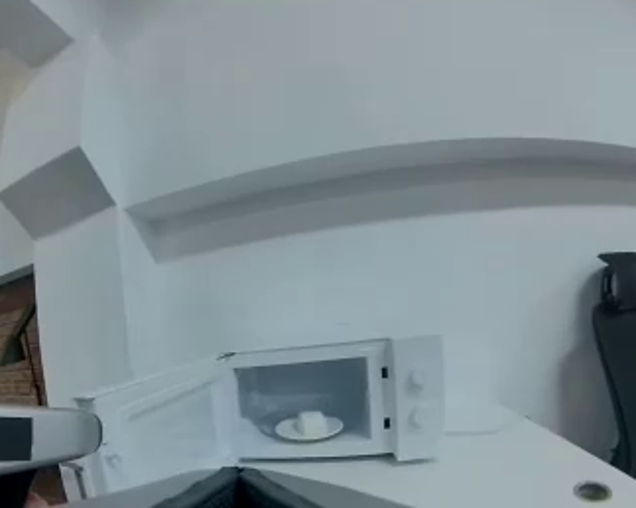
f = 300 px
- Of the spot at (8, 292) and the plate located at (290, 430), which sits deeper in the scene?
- The spot at (8, 292).
